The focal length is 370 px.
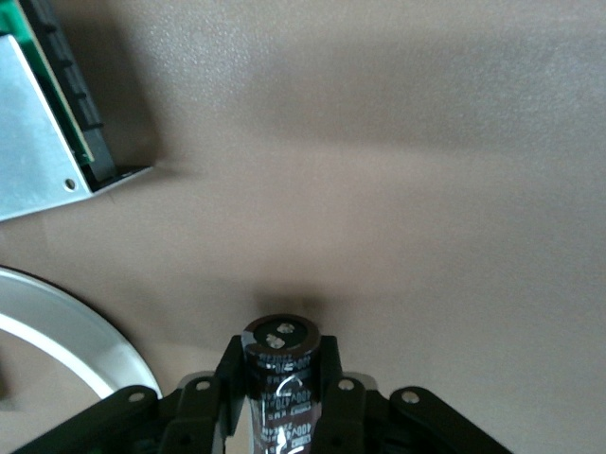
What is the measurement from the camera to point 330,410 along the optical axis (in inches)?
3.97

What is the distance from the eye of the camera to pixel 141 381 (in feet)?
0.57

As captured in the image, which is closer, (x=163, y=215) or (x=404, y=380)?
(x=163, y=215)

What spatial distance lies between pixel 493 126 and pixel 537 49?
0.03 meters

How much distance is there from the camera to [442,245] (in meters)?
0.14

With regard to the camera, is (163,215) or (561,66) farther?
(163,215)

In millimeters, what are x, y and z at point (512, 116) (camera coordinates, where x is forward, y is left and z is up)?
(123, -70, 39)

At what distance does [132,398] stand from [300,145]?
98 millimetres

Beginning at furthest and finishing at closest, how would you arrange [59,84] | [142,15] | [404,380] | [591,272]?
1. [404,380]
2. [591,272]
3. [142,15]
4. [59,84]

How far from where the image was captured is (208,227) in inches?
5.86

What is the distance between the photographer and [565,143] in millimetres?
125

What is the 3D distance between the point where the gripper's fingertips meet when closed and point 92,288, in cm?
9.4

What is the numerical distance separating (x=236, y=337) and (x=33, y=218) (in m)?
0.10

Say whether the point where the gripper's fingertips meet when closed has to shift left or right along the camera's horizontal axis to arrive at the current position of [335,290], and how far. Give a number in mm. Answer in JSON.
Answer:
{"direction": "right", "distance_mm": 23}

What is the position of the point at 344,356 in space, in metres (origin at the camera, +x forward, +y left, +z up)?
(0.168, -0.018, -0.058)

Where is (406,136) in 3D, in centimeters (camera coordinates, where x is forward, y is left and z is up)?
(12.9, -3.5, 3.3)

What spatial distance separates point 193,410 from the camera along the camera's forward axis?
103 mm

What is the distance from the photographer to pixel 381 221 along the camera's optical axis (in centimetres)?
14.2

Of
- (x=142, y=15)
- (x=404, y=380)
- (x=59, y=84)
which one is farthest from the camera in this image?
(x=404, y=380)

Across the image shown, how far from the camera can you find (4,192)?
0.351 ft

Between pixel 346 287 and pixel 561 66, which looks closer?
pixel 561 66

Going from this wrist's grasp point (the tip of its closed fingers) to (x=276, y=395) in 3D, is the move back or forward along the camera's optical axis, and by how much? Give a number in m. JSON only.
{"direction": "back", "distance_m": 0.036}

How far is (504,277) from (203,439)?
12.4 centimetres

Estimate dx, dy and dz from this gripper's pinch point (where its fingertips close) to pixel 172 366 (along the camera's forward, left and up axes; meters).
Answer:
(0.016, 0.055, -0.005)

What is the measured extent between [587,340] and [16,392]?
11.12 inches

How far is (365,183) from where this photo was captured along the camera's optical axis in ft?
0.45
